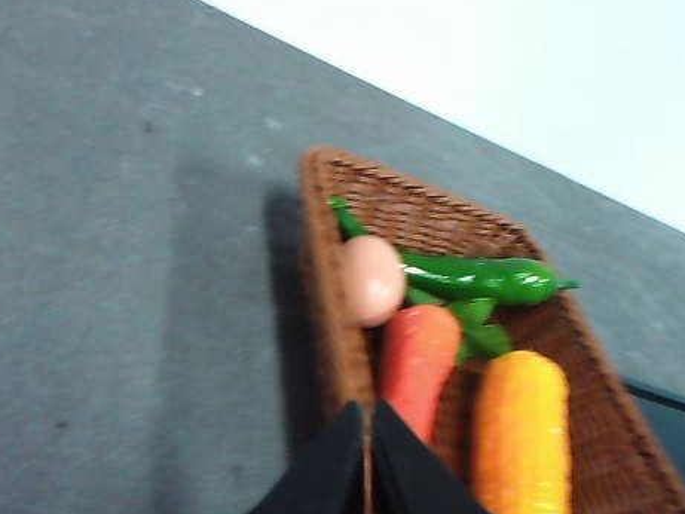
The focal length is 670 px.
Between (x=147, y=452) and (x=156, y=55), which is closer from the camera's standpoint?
(x=147, y=452)

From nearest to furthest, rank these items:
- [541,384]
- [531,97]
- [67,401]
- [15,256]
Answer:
[67,401]
[15,256]
[541,384]
[531,97]

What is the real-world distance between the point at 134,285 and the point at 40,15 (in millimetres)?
280

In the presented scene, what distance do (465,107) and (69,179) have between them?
20.92 inches

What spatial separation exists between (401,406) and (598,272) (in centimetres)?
44.1

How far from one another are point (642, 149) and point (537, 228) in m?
0.277

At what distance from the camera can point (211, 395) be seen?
12.70 inches

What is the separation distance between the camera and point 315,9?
2.342 ft

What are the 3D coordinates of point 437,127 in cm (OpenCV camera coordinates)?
(11.0, -15.1, 77.8)

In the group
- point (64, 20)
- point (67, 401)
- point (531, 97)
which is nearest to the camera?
point (67, 401)

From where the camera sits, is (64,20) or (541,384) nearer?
(541,384)

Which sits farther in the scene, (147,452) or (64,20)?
(64,20)

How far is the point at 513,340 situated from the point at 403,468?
0.375m

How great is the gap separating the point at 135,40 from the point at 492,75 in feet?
1.342

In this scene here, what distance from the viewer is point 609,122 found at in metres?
0.837

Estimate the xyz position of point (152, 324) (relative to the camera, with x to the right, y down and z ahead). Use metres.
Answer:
(-0.094, 0.033, 0.338)

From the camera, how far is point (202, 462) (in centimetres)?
29.3

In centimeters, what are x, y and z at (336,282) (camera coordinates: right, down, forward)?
(-0.3, 1.2, 32.3)

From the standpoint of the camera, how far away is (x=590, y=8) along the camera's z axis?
0.737 metres

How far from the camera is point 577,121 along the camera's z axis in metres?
0.831

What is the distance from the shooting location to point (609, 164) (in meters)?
0.879

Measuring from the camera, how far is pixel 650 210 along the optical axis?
938 mm

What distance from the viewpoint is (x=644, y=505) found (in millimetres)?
341
